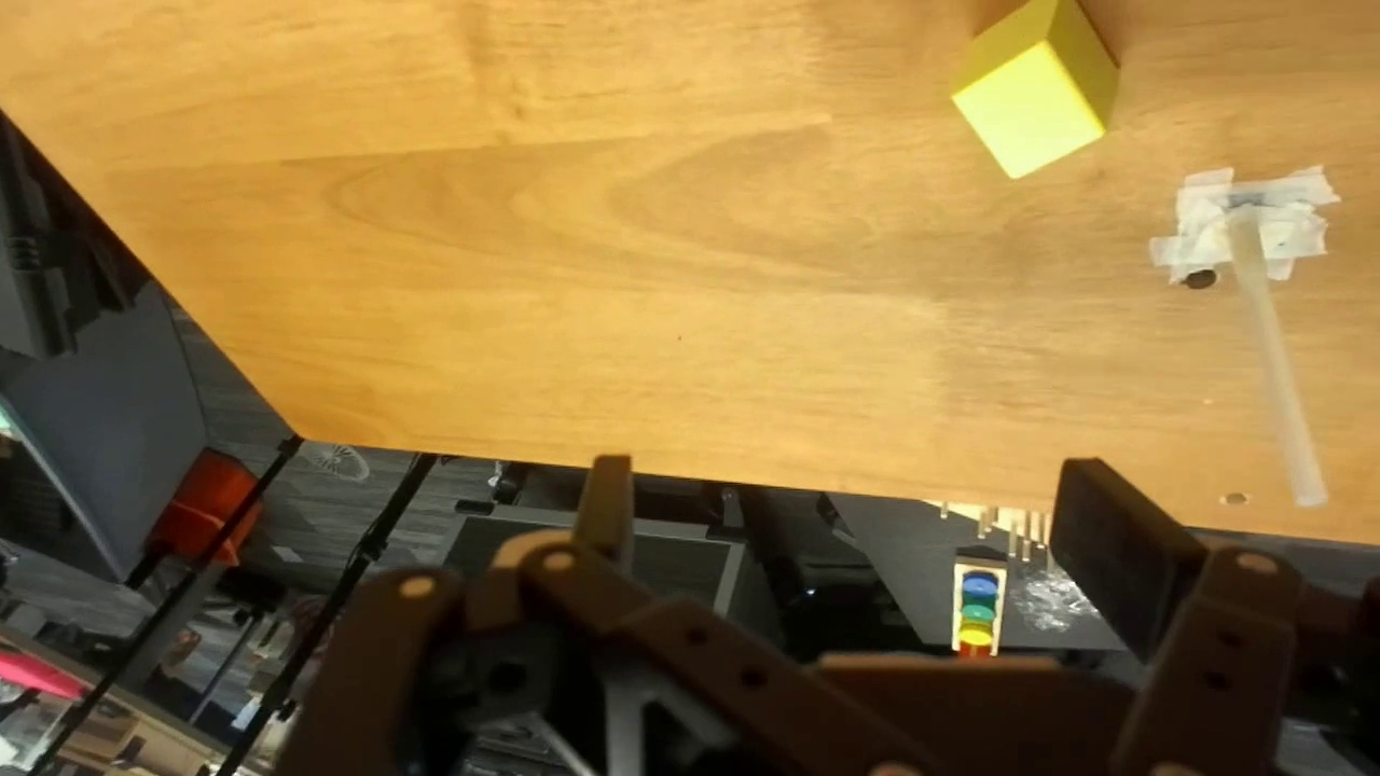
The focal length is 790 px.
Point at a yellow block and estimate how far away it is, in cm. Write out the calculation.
Position in the image: (1037, 79)
Edges: (974, 127), (1102, 44)
Span in the image = sqrt((1102 - 974)^2 + (127 - 44)^2) = 153 px
Real span: about 4.2 cm
Distance from the camera = focal length * real span / span in the image = 790 * 4.2 / 153 = 21.7 cm
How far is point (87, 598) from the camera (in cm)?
307.6
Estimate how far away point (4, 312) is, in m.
1.177
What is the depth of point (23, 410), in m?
1.537
